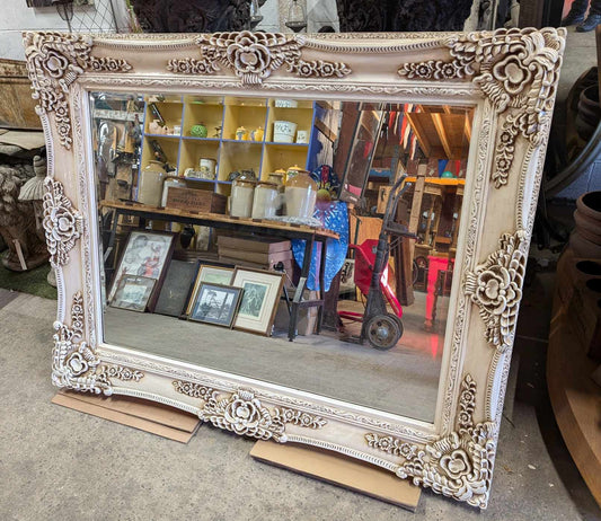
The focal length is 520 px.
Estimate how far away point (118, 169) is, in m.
1.318
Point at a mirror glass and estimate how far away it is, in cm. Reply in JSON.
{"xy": [256, 228], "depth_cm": 126.7}
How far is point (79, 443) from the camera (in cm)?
122.2
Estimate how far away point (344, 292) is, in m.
1.225
